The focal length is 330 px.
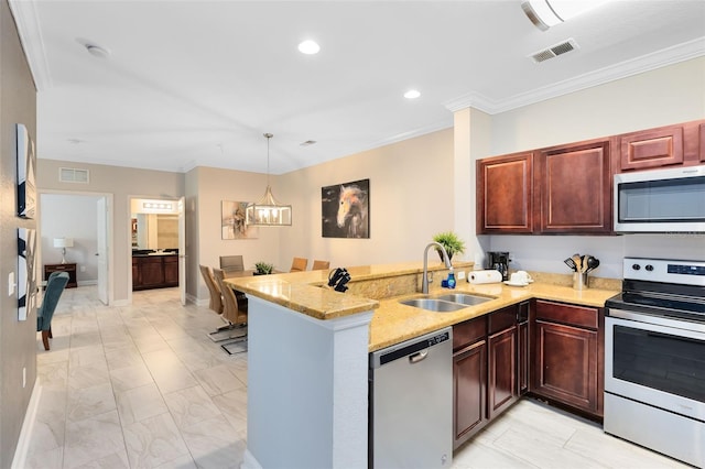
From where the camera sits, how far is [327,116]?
156 inches

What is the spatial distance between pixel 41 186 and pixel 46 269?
3.40 meters

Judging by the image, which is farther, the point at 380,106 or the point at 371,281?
the point at 380,106

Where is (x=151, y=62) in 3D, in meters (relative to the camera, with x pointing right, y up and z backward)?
(-1.61, 1.38, -2.68)

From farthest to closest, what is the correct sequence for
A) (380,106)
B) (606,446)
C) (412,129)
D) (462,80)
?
1. (412,129)
2. (380,106)
3. (462,80)
4. (606,446)

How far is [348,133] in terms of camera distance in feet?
15.1

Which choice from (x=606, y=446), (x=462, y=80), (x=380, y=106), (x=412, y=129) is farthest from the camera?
(x=412, y=129)

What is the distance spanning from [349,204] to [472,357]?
3.74m

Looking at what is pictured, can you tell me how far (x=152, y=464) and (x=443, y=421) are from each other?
1.86 meters

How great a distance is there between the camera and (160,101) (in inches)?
137

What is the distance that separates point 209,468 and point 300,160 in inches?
198

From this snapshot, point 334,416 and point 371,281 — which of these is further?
point 371,281

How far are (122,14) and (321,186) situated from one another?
165 inches

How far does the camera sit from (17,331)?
85.9 inches

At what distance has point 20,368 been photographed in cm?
228

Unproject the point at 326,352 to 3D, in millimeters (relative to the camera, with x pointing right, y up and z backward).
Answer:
(-108, -496, -1399)

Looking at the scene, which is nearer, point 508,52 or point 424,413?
point 424,413

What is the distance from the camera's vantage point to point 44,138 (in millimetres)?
4754

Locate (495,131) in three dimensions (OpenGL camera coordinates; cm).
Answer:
(156, 113, -366)

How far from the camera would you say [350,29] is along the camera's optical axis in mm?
2260

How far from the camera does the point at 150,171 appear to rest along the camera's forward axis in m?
6.88

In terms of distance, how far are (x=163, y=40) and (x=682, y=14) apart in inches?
136

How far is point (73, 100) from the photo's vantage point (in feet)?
11.3
